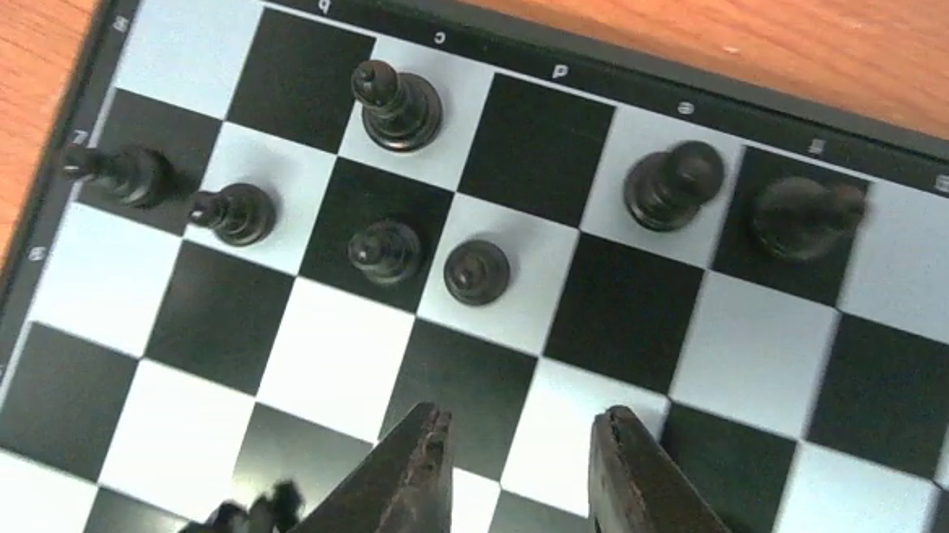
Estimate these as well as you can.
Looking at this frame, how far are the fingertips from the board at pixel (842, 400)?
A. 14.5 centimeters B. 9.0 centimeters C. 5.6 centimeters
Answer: B.
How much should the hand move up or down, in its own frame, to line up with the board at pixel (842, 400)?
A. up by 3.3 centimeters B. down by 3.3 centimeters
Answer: B.
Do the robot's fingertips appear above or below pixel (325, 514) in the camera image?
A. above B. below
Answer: A.
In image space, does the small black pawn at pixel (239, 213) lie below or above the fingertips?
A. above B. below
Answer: A.
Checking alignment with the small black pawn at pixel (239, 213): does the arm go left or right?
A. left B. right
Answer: A.
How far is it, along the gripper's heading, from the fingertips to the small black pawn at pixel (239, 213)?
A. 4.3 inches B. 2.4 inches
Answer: B.
